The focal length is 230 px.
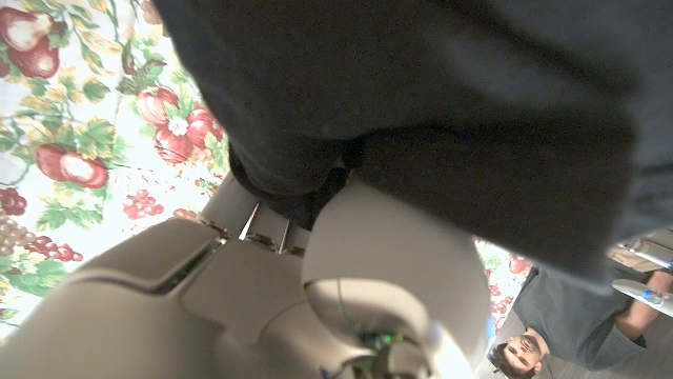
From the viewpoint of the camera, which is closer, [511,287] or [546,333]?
[511,287]

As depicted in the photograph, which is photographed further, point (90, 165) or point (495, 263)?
point (495, 263)

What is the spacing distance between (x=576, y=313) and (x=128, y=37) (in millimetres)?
2065

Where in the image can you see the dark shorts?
[422, 105]

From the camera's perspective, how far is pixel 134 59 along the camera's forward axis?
382 mm

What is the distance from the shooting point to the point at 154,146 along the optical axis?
42.6cm

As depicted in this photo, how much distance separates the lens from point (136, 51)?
1.251ft

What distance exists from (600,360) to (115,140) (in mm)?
1937

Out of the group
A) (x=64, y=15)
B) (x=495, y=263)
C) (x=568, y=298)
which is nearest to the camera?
(x=64, y=15)

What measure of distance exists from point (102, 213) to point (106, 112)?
6.49 inches

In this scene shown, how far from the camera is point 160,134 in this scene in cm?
42.7

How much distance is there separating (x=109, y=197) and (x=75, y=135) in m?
0.103

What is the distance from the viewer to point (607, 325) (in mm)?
1158

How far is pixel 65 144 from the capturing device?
0.377 m

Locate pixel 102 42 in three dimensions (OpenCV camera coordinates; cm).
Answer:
(-36.2, -22.2, 36.9)

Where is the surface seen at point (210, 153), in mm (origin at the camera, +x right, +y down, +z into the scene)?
(-239, -76, 459)

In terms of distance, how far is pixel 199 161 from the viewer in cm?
46.0

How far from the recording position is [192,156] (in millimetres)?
456
